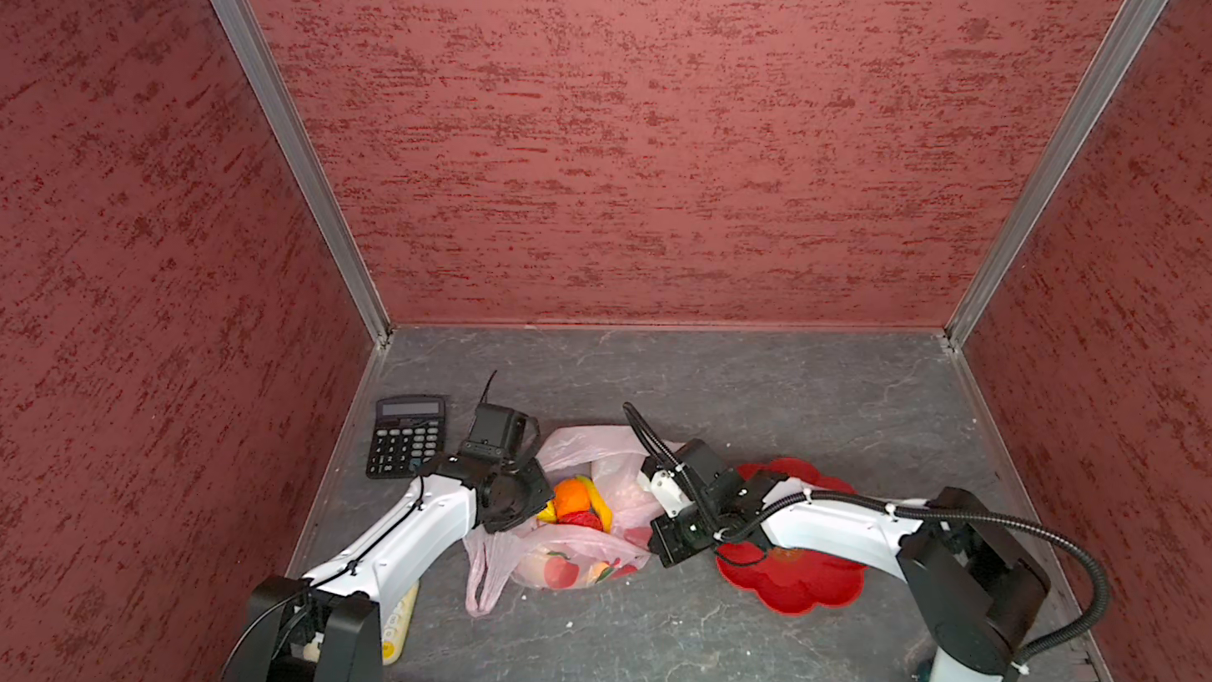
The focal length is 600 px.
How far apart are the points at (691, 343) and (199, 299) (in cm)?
80.2
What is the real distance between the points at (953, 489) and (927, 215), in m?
0.707
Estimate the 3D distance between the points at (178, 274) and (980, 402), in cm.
132.8
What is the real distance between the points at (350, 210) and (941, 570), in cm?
105.0
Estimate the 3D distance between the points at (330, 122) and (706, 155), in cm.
59.1
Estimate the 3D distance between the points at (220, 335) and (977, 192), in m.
1.184
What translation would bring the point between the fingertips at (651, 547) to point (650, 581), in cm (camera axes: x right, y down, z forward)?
-0.2, 5.4, 0.8
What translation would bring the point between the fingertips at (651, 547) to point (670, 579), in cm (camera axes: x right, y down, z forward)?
2.8, 5.2, 1.1
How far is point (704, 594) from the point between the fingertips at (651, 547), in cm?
10.5
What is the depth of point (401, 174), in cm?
100.5
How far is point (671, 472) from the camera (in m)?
0.749
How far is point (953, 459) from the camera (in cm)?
105.6
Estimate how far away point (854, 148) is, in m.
0.963
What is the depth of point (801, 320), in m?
1.258
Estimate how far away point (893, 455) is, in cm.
105.6
